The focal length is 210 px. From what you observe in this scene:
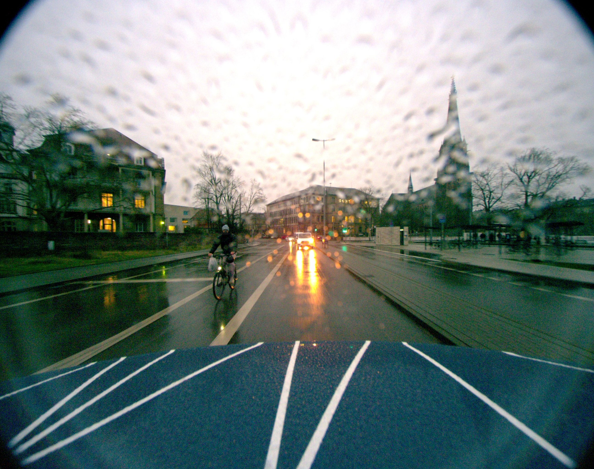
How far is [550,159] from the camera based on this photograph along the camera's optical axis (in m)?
43.3

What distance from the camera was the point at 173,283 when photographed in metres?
8.16

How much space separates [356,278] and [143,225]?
47.9 meters

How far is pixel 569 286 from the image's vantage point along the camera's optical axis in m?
6.61

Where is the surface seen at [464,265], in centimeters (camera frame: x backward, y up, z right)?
(-1094, -148, 874)

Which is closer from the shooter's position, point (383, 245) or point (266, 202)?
point (383, 245)

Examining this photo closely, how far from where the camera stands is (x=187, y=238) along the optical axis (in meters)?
35.3

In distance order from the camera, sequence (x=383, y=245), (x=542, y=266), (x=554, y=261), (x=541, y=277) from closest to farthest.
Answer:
(x=541, y=277) → (x=542, y=266) → (x=554, y=261) → (x=383, y=245)

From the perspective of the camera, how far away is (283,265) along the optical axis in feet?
39.5

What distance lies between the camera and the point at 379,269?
9.10 meters

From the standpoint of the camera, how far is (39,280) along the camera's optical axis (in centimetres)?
858

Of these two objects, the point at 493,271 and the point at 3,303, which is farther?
the point at 493,271

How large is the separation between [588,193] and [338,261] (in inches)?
2545

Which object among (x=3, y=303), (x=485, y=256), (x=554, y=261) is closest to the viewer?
(x=3, y=303)

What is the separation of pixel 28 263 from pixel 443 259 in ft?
79.0

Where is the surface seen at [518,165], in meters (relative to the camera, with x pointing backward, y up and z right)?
(-47.22, 16.14, 49.81)

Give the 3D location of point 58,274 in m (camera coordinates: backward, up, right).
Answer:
(-9.86, -1.77, -11.35)

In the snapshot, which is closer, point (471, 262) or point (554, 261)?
point (471, 262)

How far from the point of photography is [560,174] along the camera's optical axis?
41927mm

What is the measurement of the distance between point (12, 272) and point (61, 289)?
438cm

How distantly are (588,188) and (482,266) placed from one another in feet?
193

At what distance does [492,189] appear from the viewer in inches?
2068

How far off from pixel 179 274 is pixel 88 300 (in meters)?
4.03
